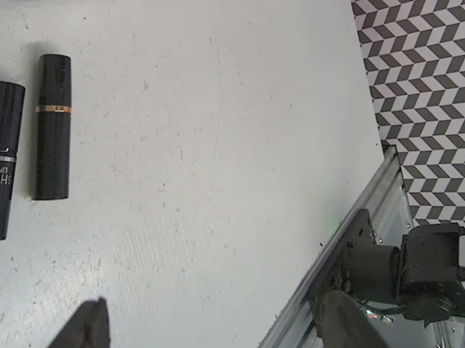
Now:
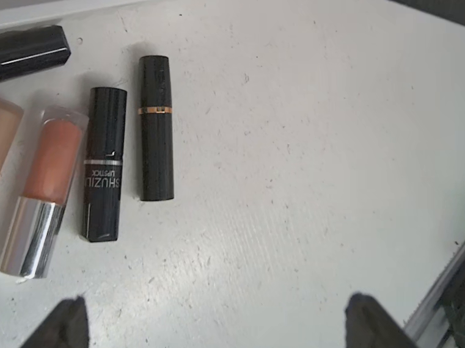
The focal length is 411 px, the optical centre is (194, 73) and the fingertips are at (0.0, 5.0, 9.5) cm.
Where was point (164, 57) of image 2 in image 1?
[66, 57]
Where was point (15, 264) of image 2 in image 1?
out of view
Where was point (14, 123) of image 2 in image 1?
out of view
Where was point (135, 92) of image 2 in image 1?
[33, 89]
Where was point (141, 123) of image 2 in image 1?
[38, 121]
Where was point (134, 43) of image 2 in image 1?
[35, 40]
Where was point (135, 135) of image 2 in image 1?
[30, 132]
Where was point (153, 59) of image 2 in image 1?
[55, 58]
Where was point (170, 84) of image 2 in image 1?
[70, 84]
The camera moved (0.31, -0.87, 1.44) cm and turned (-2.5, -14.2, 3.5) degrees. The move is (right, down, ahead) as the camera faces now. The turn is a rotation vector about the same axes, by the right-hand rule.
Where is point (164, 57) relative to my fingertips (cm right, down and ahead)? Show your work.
Match in image 1: (66, 57)
Lens distortion: small, but non-square pixels can throw off triangulation
Depth by eye: about 25.6 cm
Right of the camera = (x - centre x) * depth / focal length = (164 - 194) * 25.6 / 411 = -1.9 cm
Down from the camera = (y - centre y) * depth / focal length = (57 - 73) * 25.6 / 411 = -1.0 cm
Offset = (right, down, depth) - fingertips = (-1.9, -1.0, 25.6) - (0.0, 5.0, 9.5) = (-1.9, -6.0, 16.1) cm
Is that point where the fingertips would close? no
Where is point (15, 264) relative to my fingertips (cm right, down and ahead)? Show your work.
Match in image 1: out of view, so can't triangulate
Depth by eye: about 19.1 cm
Right of the camera: about -8.4 cm
Down from the camera: about 8.3 cm
Offset = (right, down, depth) - fingertips = (-8.4, 8.3, 19.1) - (0.0, 5.0, 9.5) = (-8.4, 3.3, 9.6) cm
Is that point where the fingertips would close? no
